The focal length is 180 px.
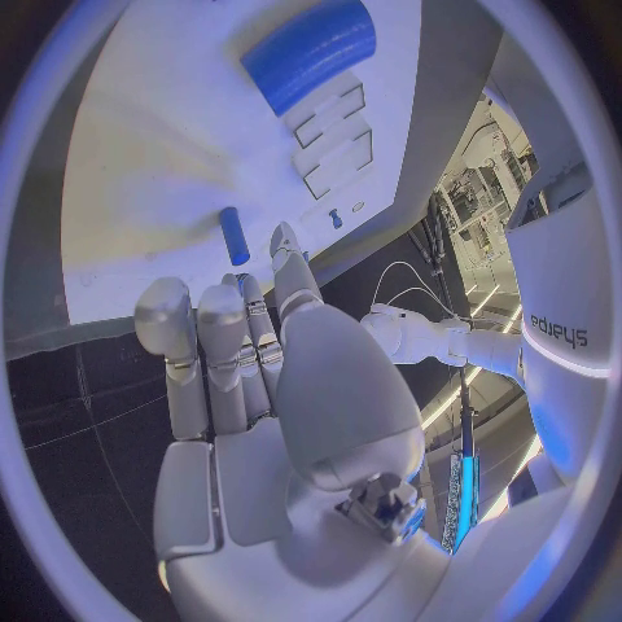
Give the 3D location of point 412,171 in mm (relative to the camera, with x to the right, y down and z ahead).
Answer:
(181, -188, 226)

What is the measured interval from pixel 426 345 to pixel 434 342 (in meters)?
0.039

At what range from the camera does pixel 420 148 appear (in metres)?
0.175

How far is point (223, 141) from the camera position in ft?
0.290

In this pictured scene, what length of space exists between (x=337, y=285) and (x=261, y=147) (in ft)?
2.331

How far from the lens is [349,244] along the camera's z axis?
1.412 ft

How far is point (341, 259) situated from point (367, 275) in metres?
0.259

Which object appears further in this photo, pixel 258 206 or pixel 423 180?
pixel 423 180

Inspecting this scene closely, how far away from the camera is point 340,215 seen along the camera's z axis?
25.5 cm

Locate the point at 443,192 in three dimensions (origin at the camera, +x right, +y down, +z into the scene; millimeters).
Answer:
(2354, -1611, 2154)

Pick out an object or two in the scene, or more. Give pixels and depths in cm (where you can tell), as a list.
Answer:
- thick blue cylinder [309, 51]
- small blue peg [233, 235]: 13.1 cm

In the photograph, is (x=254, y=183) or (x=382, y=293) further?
(x=382, y=293)

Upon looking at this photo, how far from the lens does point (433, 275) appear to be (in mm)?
629

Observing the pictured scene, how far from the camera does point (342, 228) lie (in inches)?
12.23

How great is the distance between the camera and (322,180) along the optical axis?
0.144 m

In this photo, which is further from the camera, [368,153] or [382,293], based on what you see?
[382,293]

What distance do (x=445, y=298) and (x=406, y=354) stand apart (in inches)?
17.64

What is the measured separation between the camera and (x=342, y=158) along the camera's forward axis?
5.11 inches
